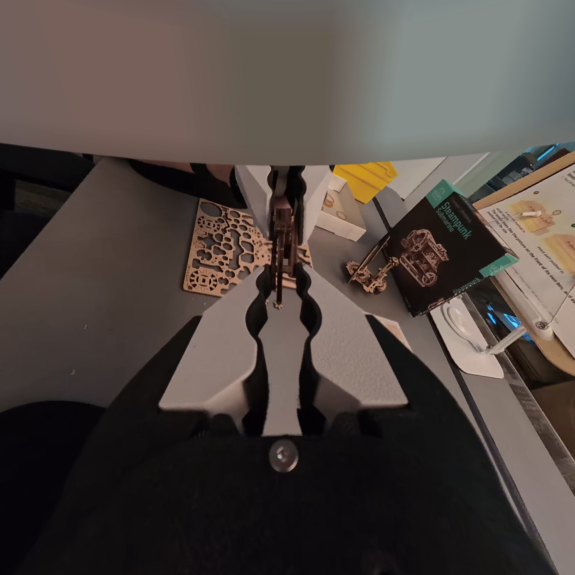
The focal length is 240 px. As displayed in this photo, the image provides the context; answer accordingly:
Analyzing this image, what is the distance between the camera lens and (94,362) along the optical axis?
0.190 m

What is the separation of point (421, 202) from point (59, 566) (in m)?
0.568

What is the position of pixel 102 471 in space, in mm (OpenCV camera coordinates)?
(-39, 39, 51)

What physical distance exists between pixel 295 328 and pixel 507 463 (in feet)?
1.223

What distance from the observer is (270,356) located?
0.266 meters

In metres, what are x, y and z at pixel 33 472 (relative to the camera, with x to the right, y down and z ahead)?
(-0.141, 0.102, 0.134)

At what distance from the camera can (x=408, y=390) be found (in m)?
0.067

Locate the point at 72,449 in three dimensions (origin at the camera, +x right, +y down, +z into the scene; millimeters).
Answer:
(-130, 98, 146)

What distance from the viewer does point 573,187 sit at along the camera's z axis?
15.02 inches

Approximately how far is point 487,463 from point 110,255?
303 mm

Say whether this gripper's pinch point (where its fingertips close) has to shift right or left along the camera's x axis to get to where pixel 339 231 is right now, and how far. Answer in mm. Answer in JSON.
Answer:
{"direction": "right", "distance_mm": 106}

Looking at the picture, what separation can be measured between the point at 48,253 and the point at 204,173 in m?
0.216

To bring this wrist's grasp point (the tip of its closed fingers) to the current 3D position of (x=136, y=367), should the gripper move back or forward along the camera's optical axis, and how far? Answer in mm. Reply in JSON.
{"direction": "forward", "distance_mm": 48}

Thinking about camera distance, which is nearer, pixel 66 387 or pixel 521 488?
pixel 66 387

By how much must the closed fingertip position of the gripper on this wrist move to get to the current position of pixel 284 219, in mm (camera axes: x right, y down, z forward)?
(0, -26, -15)

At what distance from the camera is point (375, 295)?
43.1cm

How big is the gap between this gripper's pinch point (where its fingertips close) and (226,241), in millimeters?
199

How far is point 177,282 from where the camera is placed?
262mm

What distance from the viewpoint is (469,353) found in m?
0.468

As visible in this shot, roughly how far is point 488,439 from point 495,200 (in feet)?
1.357

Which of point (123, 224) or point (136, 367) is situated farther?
point (123, 224)

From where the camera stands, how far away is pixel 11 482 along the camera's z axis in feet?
0.421

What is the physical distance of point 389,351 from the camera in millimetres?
79

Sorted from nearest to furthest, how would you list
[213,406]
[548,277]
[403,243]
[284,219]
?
1. [213,406]
2. [284,219]
3. [548,277]
4. [403,243]

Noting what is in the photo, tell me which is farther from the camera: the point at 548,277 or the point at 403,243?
the point at 403,243

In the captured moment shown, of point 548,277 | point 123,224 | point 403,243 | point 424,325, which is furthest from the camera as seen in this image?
point 403,243

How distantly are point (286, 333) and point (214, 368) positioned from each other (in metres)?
0.223
